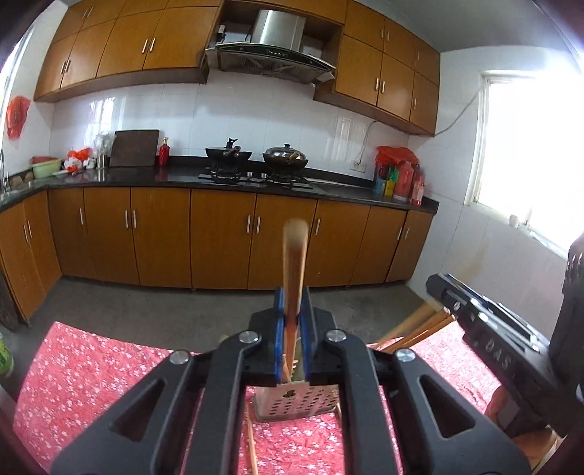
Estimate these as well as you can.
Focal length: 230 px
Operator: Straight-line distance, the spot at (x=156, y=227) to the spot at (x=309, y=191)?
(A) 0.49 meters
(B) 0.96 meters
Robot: (B)
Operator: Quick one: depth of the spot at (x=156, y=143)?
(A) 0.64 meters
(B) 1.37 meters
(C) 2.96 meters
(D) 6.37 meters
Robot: (B)
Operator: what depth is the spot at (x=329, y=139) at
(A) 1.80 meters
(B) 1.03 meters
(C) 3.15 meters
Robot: (A)
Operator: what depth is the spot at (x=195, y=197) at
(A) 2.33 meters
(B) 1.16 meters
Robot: (B)
